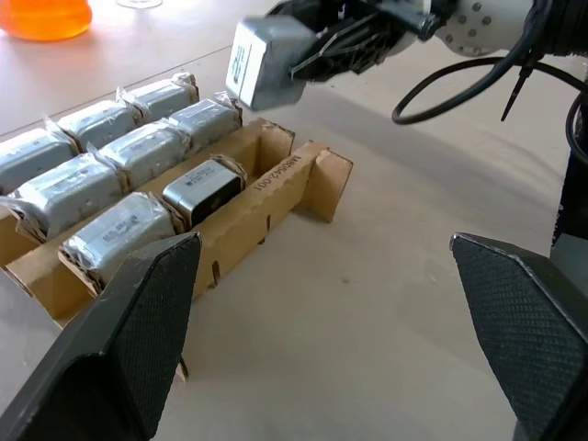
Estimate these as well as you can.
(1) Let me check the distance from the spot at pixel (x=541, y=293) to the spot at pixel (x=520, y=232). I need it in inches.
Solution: 8.9 inches
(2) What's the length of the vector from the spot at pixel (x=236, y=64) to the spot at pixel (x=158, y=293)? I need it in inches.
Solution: 5.8 inches
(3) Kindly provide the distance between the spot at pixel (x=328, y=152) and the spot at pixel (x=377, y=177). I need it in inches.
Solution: 2.6 inches
